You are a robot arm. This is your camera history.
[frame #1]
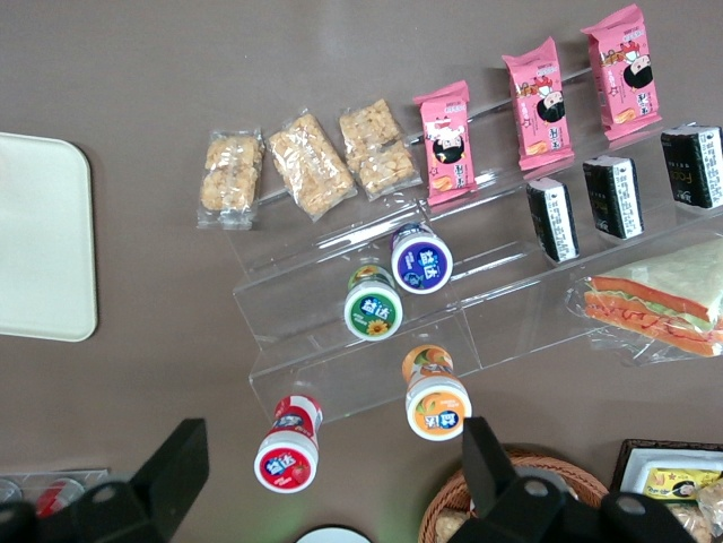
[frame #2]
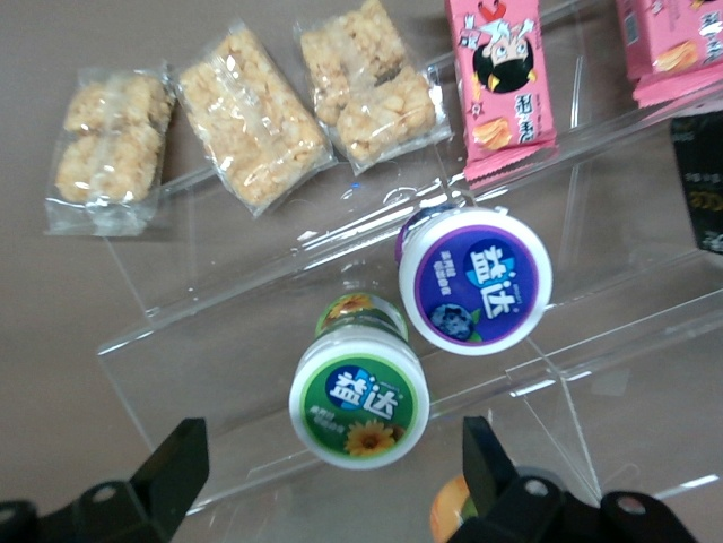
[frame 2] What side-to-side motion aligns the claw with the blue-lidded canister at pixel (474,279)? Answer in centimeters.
Right by 4.9 cm.
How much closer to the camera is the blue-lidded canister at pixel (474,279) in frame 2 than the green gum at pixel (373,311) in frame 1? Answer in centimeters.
25.2 cm.
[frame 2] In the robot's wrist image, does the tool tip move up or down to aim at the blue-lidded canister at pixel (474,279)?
Up.
